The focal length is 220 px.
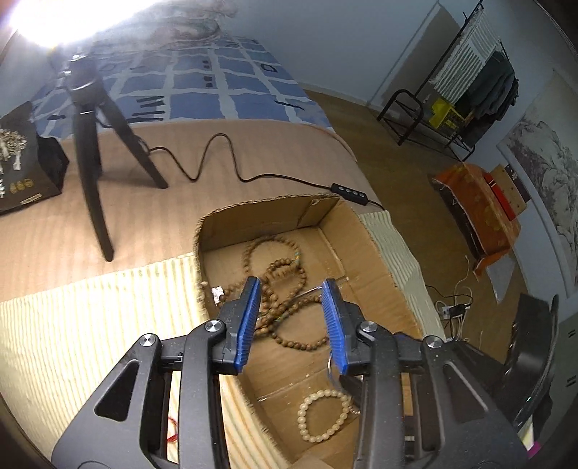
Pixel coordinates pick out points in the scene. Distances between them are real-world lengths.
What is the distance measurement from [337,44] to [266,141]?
4.713ft

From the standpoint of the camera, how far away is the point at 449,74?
3.364 ft

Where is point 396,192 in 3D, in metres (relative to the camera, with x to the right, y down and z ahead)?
(0.576, -0.194, 1.091)

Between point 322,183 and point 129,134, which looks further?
point 322,183

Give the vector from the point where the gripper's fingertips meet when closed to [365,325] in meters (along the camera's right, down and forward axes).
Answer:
(0.029, 0.003, -0.054)

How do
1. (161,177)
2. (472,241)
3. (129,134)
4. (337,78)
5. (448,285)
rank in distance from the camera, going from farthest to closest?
(337,78), (472,241), (448,285), (161,177), (129,134)

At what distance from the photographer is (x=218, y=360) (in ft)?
0.208

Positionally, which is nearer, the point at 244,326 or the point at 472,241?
the point at 244,326

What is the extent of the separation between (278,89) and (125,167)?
0.486m

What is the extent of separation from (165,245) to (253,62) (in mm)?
777

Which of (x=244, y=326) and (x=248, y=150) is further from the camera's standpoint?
(x=248, y=150)

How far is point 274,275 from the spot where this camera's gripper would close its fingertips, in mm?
105

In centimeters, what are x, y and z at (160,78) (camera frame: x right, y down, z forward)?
(-34.7, -40.1, 42.1)

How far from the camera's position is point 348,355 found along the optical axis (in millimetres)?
66

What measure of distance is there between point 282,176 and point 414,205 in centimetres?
104.6

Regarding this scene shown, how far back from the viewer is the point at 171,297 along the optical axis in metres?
0.189

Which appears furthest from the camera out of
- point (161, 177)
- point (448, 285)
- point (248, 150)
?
point (448, 285)

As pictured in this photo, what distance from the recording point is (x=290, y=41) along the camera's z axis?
42.01 inches

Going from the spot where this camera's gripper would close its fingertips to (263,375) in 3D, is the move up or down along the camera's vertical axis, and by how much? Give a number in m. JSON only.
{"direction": "down", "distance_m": 0.105}

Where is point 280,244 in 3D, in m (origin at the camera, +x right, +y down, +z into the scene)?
(-0.011, 0.019, 0.257)

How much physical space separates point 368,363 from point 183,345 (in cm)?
6.8

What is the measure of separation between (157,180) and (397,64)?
202.9 cm

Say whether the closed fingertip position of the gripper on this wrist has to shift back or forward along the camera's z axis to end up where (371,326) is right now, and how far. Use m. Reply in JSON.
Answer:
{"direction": "back", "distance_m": 0.055}

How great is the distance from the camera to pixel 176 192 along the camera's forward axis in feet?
0.845

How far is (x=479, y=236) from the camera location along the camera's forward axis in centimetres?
106.8

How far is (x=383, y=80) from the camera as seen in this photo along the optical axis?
4.886ft

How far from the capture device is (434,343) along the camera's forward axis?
0.205 ft
